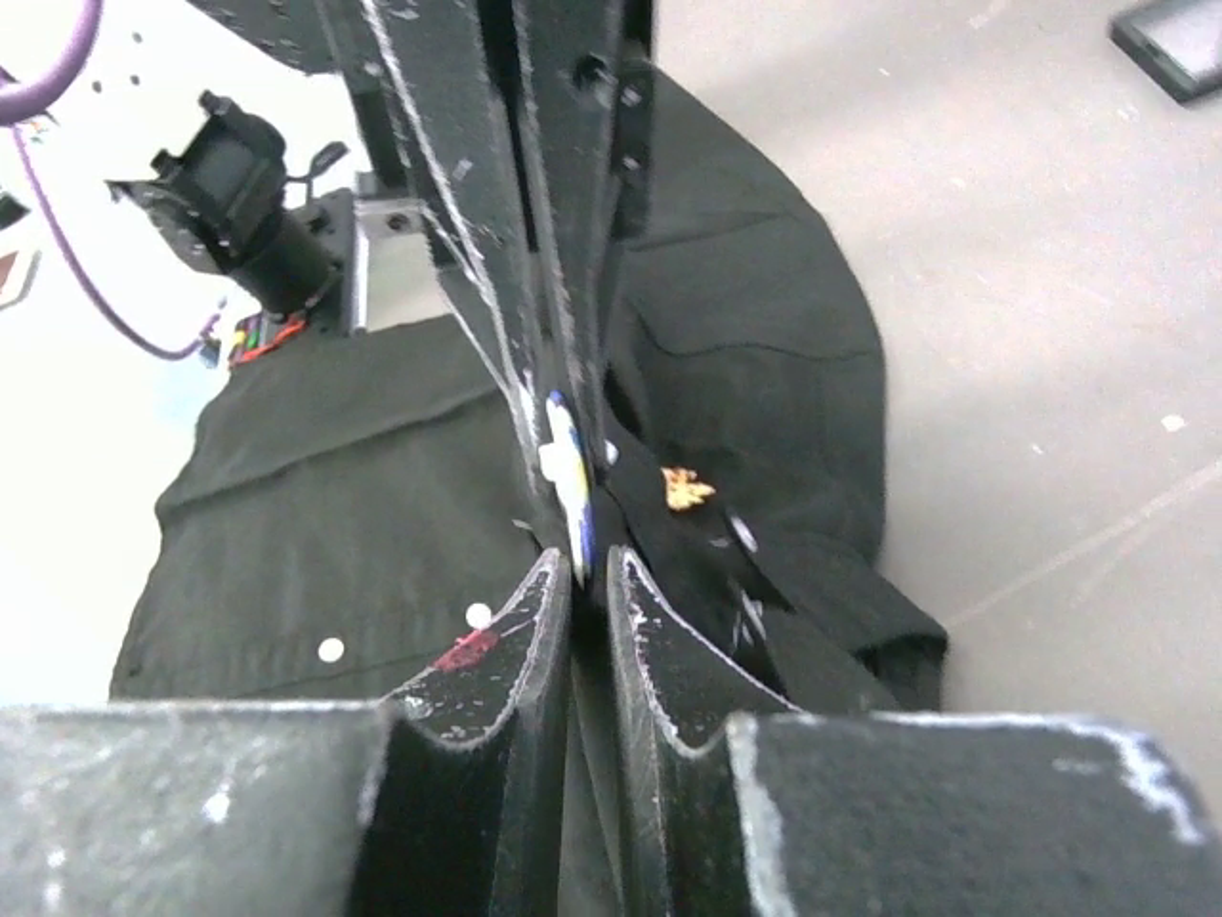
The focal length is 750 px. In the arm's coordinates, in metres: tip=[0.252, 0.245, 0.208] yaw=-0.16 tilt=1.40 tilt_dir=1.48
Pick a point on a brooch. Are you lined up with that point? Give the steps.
Brooch: at (568, 465)
Going straight down, the gripper lands at: (749, 730)
Error right in the image ≈ -0.004 m
Error up in the image ≈ 0.022 m
Image right, in the arm's axes = (cos(yaw), sin(yaw)) = (cos(-0.16), sin(-0.16)) = (0.987, -0.159)
Image up, in the arm's axes = (-sin(yaw), cos(yaw)) = (0.159, 0.987)
Move = error right * image right + error up * image up = -0.004 * (0.987, -0.159) + 0.022 * (0.159, 0.987) = (0.000, 0.022) m
Goal = tip + move = (0.252, 0.245) + (0.000, 0.022) = (0.252, 0.267) m
Length of the move = sqrt(0.000^2 + 0.022^2) = 0.022 m
Lined up (within 0.02 m)? 0.022 >= 0.02, so no
